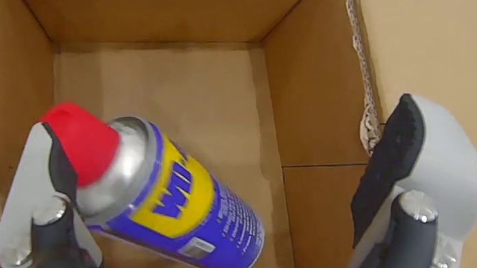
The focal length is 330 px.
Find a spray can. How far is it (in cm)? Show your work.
Position in the image: (142, 192)
Edge pixels: (131, 242), (167, 138)
Size in pixels = √((167 − 131)² + (242 − 138)²) = 110 px
Real size ≈ 5.4 cm
Depth = focal length × real size ÷ size in pixels = 330 × 5.4 ÷ 110 = 16.2 cm
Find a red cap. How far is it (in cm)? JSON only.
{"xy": [88, 139], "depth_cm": 13.5}
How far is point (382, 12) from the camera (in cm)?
21.7
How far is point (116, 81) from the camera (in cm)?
31.5
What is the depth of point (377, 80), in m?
0.208
